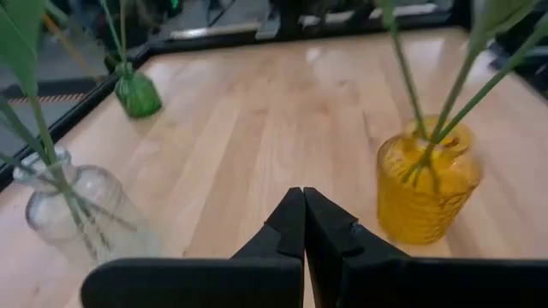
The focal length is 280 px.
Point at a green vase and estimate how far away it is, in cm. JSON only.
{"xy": [135, 92], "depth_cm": 46.3}
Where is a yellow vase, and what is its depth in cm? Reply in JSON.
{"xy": [421, 201], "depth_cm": 20.8}
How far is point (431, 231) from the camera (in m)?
0.233
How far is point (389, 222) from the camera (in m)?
0.251
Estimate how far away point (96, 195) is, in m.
0.211
